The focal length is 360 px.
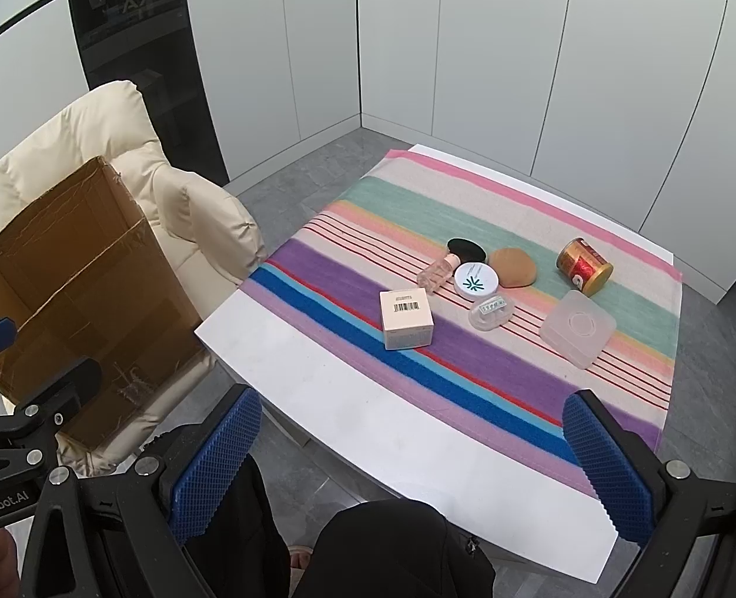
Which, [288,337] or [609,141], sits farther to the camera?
[609,141]

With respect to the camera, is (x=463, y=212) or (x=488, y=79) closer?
(x=463, y=212)

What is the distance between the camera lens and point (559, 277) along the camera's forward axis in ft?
1.490

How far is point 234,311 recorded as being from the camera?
0.455 meters

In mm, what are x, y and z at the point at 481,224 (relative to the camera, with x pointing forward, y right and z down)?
(524, 171, -113)

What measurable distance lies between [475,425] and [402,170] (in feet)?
1.507

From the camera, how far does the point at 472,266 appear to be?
45.5 centimetres

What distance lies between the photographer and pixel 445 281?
0.460m

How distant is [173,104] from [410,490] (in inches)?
49.80

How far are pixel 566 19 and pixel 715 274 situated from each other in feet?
3.358

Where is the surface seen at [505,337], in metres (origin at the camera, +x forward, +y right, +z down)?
(0.404, 0.161, 0.047)

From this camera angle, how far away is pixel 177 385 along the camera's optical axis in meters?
0.468

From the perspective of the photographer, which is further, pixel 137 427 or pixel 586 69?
pixel 586 69

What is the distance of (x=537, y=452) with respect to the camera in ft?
1.042

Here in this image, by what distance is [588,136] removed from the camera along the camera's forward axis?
95.2cm

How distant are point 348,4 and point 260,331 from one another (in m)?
1.485

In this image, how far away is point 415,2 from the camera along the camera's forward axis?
102.7cm
